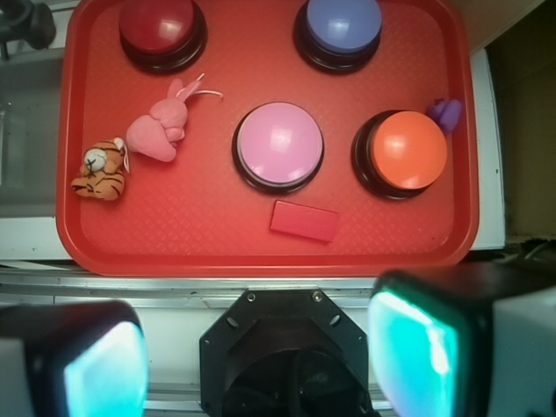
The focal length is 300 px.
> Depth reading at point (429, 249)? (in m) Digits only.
0.299
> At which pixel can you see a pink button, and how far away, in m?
(278, 144), 0.263 m
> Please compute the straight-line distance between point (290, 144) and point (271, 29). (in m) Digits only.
0.130
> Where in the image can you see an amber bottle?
Not in view
